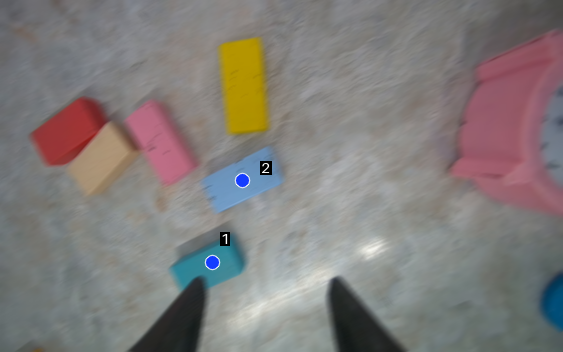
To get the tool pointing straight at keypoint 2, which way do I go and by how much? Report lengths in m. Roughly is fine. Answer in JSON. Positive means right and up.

{"right_m": -0.02, "up_m": 0.02}

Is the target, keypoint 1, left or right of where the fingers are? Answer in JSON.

{"value": "left"}

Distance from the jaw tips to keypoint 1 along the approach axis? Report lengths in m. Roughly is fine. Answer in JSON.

{"value_m": 0.06}

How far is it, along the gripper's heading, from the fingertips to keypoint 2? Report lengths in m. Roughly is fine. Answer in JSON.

{"value_m": 0.08}

